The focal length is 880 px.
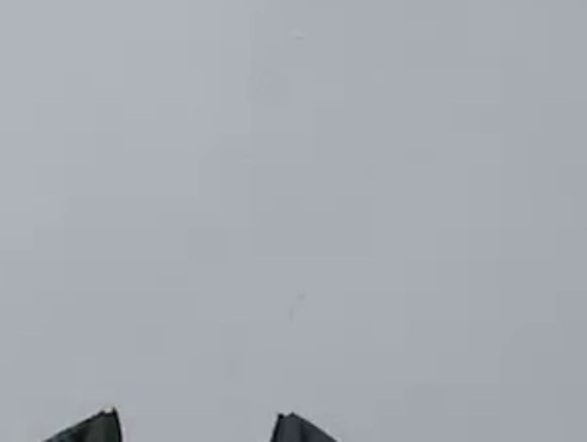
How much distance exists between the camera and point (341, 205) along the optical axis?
1.391 ft

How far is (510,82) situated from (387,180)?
0.066 metres

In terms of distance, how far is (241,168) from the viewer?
17.11 inches

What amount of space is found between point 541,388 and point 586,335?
0.110 feet

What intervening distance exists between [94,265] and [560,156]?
24.6 cm

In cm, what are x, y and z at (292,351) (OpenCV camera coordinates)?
(0.0, 6.8, 46.0)

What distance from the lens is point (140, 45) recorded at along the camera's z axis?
0.430 meters

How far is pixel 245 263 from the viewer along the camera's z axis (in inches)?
17.80

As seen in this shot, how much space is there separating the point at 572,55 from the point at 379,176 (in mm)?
92

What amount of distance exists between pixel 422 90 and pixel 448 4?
0.036 meters

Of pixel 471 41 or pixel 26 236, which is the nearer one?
pixel 471 41

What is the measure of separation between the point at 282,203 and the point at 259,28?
0.084 m

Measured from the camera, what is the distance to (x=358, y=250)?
42.9cm

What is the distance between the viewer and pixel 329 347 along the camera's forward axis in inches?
17.81

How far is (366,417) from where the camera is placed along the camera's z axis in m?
0.459

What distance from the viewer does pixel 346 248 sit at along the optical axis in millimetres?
430

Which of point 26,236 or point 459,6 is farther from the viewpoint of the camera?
point 26,236

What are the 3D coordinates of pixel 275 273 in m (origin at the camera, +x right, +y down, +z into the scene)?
(-0.009, 0.027, 0.448)

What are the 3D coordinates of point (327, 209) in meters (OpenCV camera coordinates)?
(0.016, -0.005, 0.427)

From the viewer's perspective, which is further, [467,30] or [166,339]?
[166,339]

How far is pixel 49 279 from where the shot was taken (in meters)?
0.499
